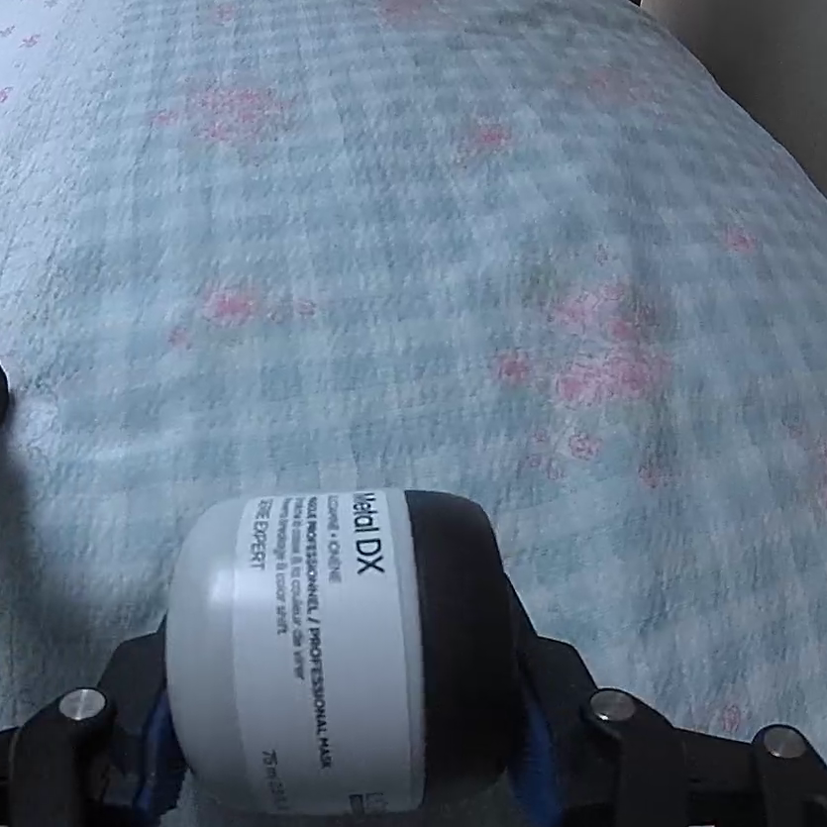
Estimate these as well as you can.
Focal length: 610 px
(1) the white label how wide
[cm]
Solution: 2.4
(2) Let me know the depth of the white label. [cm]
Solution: 7.7
